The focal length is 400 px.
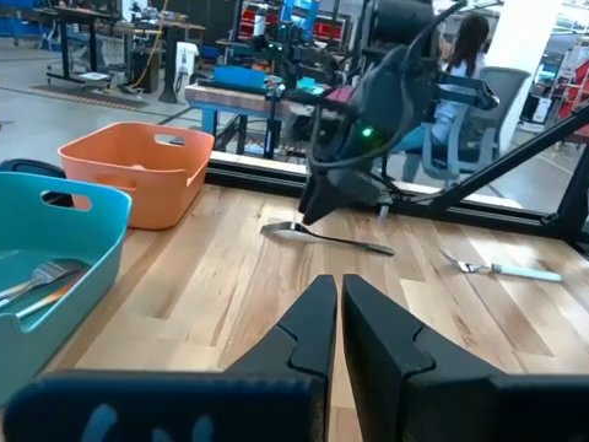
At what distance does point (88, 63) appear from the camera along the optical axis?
17.829 feet

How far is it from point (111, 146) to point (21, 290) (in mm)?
282

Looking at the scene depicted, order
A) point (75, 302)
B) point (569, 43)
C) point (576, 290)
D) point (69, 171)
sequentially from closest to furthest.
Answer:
point (75, 302) → point (69, 171) → point (576, 290) → point (569, 43)

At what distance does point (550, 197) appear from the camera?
325.8cm

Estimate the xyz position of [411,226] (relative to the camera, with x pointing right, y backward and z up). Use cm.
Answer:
(17.9, -60.2, -0.8)

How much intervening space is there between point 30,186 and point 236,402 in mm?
411

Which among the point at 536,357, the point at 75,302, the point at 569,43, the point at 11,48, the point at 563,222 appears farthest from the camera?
the point at 11,48

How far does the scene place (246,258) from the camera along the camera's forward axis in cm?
44.9

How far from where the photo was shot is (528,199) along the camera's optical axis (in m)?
3.09

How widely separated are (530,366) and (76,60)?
644.9 centimetres

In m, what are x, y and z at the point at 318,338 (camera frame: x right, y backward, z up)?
(0.004, -0.069, -0.020)

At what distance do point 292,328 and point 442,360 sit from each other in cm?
2.6

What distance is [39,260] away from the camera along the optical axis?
378mm

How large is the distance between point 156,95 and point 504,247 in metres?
5.44

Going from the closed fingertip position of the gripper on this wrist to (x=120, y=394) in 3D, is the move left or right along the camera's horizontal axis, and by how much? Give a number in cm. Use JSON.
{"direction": "left", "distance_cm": 2.8}

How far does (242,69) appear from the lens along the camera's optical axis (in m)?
1.76

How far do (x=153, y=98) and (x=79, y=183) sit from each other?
5296mm

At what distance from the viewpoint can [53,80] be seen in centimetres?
527.2

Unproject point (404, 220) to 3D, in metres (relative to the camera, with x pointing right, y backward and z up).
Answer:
(0.172, -0.619, 0.001)

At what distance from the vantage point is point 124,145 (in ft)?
1.93

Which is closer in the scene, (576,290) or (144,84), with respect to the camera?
(576,290)

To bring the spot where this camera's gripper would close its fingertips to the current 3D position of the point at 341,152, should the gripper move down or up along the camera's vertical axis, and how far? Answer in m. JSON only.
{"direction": "up", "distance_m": 0.088}

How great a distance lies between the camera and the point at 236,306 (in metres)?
0.37

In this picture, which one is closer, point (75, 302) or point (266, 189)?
point (75, 302)

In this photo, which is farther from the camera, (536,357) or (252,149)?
(252,149)

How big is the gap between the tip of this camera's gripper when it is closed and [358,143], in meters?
0.30

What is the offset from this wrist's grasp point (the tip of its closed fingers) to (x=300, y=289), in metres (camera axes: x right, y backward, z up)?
(-0.007, -0.299, -0.050)
